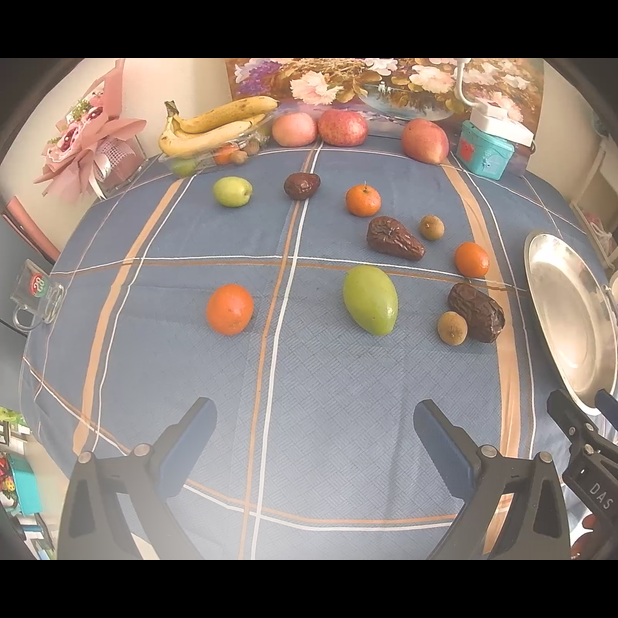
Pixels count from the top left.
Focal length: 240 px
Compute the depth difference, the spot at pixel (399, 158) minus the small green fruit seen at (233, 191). 41 millimetres
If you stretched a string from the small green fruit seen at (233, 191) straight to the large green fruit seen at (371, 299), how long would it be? 200 millimetres
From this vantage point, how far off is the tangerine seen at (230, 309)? 164 millimetres
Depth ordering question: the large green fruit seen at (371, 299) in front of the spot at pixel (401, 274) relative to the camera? yes
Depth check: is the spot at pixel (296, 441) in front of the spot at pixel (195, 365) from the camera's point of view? yes
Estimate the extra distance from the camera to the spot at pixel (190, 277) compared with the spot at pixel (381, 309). 56 millimetres
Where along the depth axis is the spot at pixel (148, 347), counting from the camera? 190 millimetres
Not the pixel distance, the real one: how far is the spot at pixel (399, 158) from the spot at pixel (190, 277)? 327 millimetres
